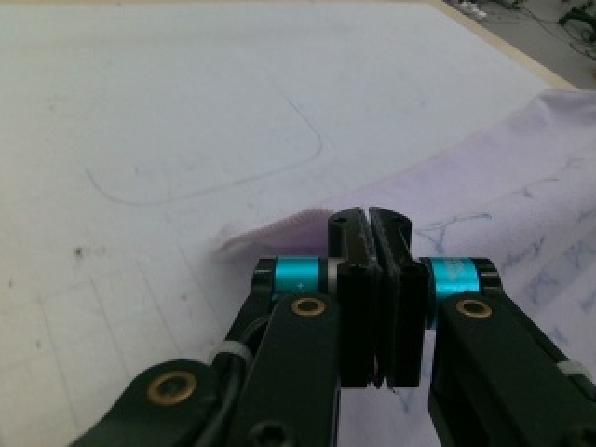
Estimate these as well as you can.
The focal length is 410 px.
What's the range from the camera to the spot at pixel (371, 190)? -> 25.4 cm
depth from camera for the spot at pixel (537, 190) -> 21.1 cm
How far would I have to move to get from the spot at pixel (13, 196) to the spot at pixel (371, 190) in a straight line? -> 19.0 cm
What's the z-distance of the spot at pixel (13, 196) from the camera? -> 20.2 cm
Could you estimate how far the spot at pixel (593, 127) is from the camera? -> 32.5 cm
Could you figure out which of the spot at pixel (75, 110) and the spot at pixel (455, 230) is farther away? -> the spot at pixel (75, 110)
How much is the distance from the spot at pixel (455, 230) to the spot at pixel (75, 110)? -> 22.8 cm
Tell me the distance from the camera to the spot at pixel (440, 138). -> 31.4 cm
